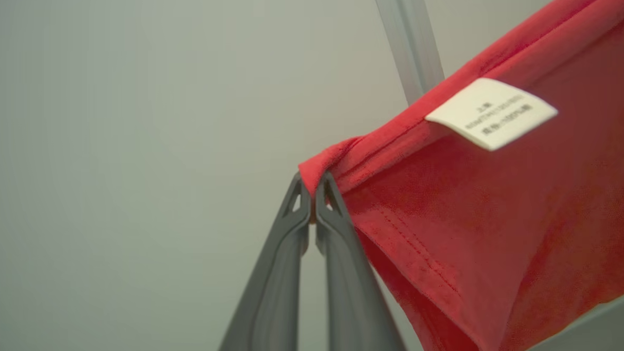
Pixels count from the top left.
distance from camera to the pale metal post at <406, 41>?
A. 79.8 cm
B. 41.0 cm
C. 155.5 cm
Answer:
B. 41.0 cm
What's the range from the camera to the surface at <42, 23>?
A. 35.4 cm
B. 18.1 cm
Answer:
A. 35.4 cm
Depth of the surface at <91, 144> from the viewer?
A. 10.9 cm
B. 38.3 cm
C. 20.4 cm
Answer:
B. 38.3 cm
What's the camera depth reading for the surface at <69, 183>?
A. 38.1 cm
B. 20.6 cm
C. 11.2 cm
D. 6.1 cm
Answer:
A. 38.1 cm
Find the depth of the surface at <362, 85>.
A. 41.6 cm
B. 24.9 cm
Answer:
A. 41.6 cm
